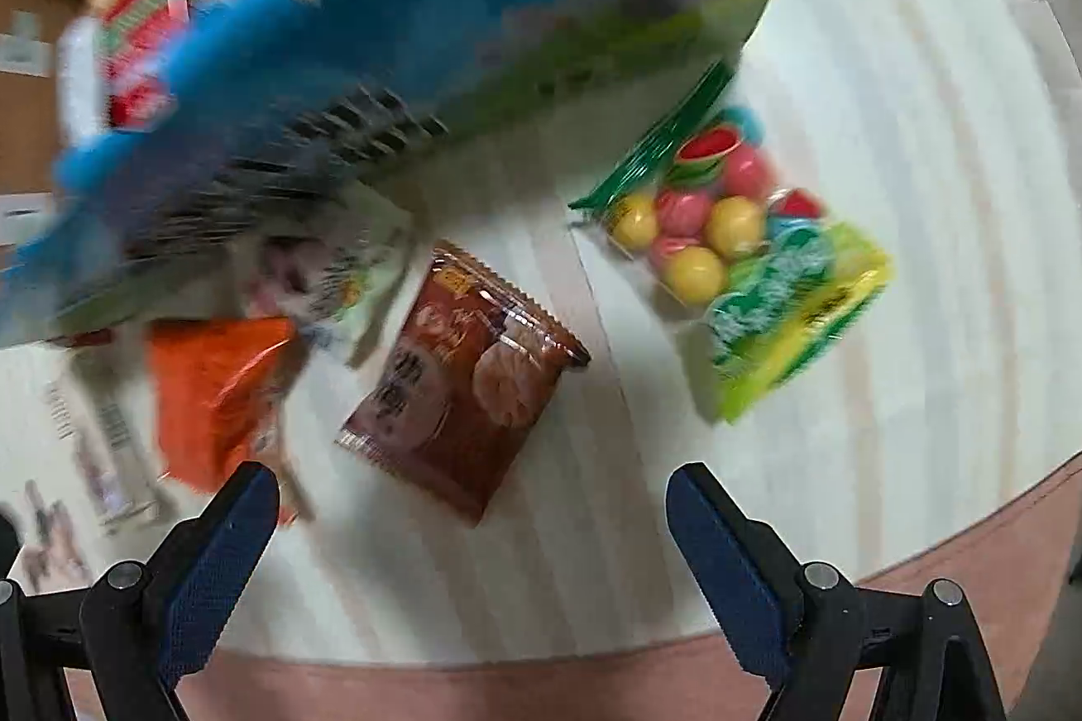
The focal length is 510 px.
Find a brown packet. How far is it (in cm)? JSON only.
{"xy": [472, 370], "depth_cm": 16.4}
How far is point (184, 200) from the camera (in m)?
0.12
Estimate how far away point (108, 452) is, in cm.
22.2
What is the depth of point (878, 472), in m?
0.14
